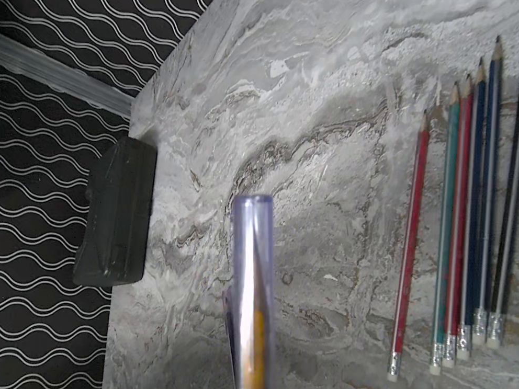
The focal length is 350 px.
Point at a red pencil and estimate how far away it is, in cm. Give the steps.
Pixel: (422, 136)
Opposite edges: (392, 380), (427, 112)
Span in pixels = sqrt((427 - 392)**2 + (380 - 112)**2) = 270 px
Real span ~ 18.3 cm
Depth = focal length * real span / span in pixels = 350 * 18.3 / 270 = 23.7 cm
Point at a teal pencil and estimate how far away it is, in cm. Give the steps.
Pixel: (440, 321)
Opposite edges: (436, 374), (456, 83)
Span in pixels = sqrt((456 - 436)**2 + (374 - 83)**2) = 292 px
Real span ~ 18.6 cm
Depth = focal length * real span / span in pixels = 350 * 18.6 / 292 = 22.3 cm
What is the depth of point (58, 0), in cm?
62.7
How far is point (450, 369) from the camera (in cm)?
22.0
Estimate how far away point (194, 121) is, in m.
0.55
